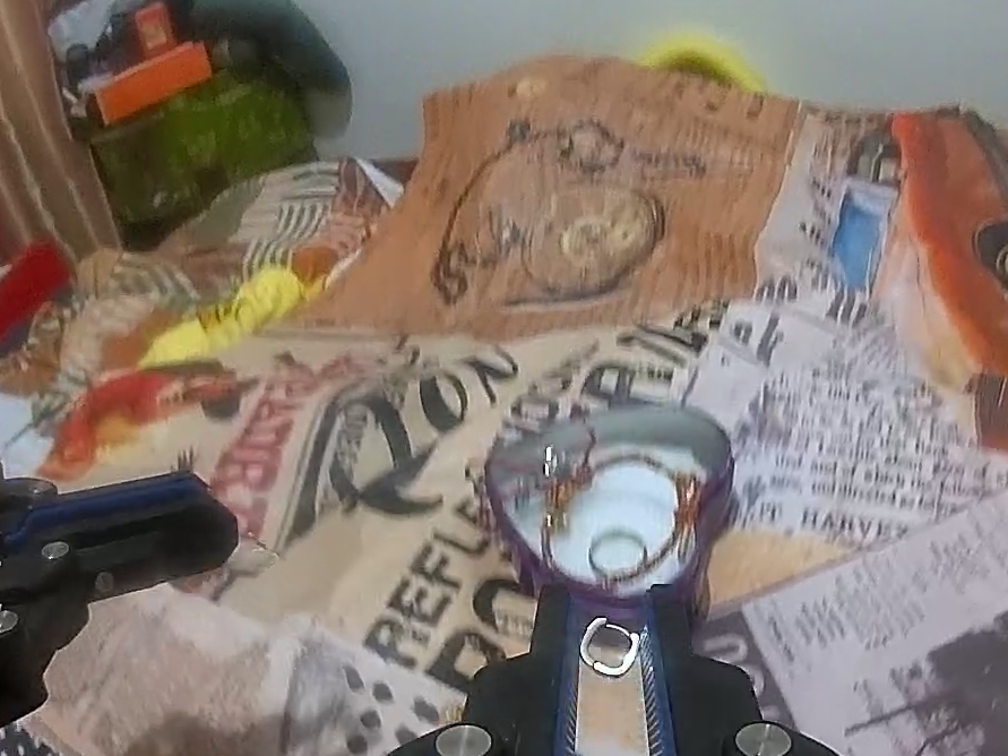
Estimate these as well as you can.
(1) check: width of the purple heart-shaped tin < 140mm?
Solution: Yes
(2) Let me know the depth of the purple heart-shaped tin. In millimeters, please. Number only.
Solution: 271
